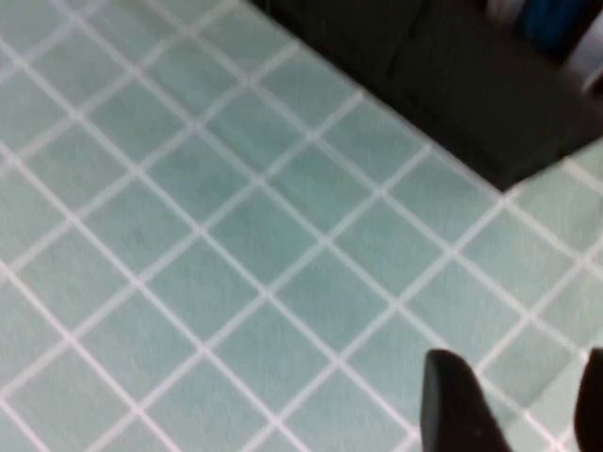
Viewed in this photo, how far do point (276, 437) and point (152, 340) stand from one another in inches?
2.85

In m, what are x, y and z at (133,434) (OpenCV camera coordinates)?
(-0.072, 0.091, 0.257)

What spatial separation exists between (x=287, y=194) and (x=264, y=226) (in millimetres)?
21

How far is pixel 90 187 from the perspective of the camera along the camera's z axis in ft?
0.94

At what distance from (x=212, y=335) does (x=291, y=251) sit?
0.181 feet

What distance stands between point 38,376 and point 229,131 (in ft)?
0.49

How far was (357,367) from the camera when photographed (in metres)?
0.27

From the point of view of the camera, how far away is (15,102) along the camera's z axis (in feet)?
0.99

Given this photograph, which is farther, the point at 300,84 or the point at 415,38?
the point at 300,84

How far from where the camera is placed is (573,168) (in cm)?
30.8

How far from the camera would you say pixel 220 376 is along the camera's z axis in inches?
10.29

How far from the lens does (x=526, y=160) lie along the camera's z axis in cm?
26.1

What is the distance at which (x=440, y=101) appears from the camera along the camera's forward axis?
266 mm

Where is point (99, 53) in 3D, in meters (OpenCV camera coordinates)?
(-0.106, -0.098, 0.312)

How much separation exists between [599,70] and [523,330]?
12.4 centimetres

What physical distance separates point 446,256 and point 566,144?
81mm

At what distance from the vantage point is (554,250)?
11.50 inches

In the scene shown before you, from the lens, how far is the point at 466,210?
0.30 meters

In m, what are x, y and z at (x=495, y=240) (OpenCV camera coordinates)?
(0.103, 0.004, 0.293)
